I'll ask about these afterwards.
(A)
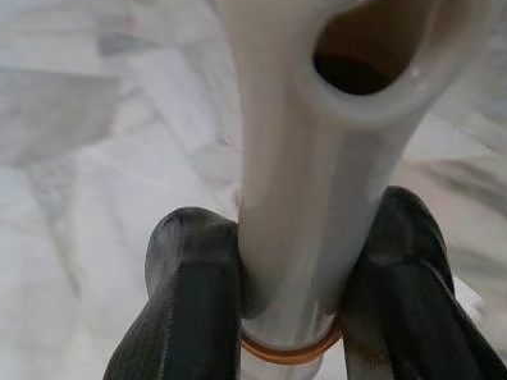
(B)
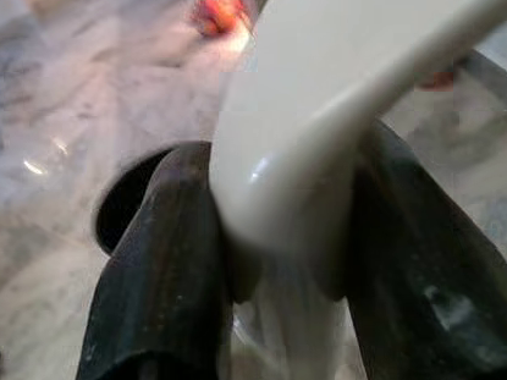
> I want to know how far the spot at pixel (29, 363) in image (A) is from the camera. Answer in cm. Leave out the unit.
80.0
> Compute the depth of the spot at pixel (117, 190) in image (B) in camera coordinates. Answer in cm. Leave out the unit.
94.8
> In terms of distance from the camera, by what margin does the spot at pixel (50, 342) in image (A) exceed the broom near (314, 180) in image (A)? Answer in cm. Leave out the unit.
75.4
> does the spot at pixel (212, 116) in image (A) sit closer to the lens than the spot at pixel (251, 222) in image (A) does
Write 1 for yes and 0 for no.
0
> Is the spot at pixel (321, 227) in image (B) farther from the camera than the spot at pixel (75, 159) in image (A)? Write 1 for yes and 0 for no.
0
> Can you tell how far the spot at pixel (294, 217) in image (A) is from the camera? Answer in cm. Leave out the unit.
7.1
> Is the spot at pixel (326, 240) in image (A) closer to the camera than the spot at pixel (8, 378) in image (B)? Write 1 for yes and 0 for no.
1
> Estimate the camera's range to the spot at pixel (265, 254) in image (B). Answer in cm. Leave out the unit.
6.9
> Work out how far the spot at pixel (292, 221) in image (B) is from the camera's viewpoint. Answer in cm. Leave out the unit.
6.4
